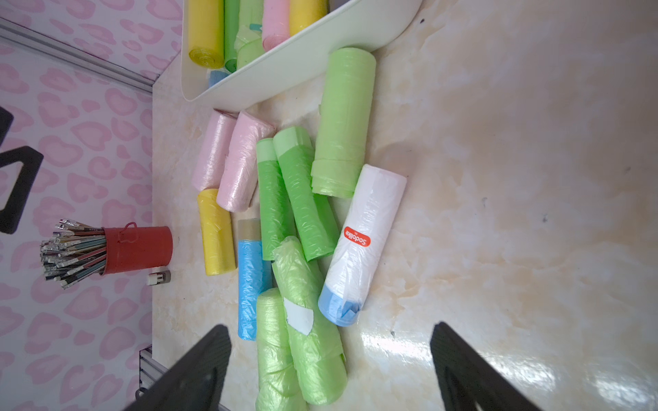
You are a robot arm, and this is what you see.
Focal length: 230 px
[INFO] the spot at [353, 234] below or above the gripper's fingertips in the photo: above
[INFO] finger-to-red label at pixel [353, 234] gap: 124 mm
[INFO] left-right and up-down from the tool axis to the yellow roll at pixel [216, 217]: 179 mm left, 92 mm down
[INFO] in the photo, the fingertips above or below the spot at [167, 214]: below
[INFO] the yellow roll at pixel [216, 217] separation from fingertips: 328 mm
